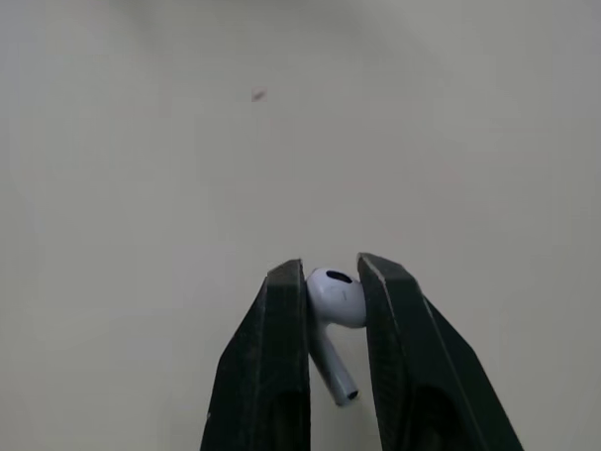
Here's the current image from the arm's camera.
Q1. Say the depth of the small white plastic earbud at (337,293). Report lengths in m.
A1. 0.087

Q2. How far away from the viewer does the point at (436,339) sit? Report lengths in m.
A2. 0.066

Q3. In terms of depth, which comes first from the camera: the point at (273,103) or the point at (404,307)?
A3. point at (404,307)

Q4. I want to know how far the point at (328,315) is from the camera. Report lengths in m.
A4. 0.085

Q5. Distance of the point at (223,359) from the lens? Report lengths in m.
A5. 0.067

